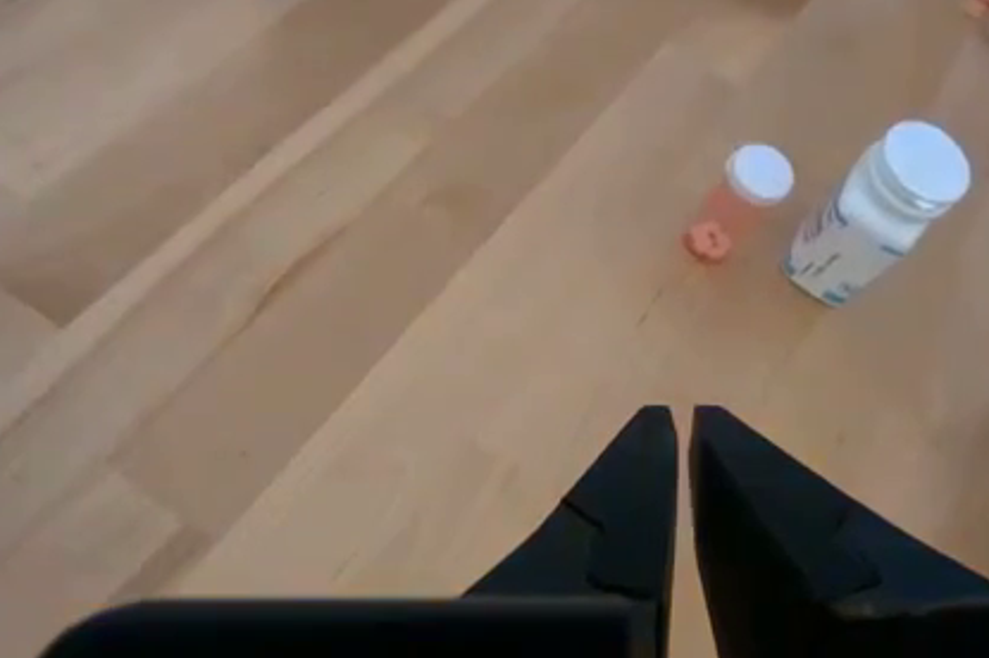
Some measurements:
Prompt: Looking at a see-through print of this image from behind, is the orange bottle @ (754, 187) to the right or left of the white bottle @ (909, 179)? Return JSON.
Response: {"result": "right"}

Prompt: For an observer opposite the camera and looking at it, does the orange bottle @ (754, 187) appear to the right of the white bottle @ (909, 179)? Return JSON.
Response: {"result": "yes"}

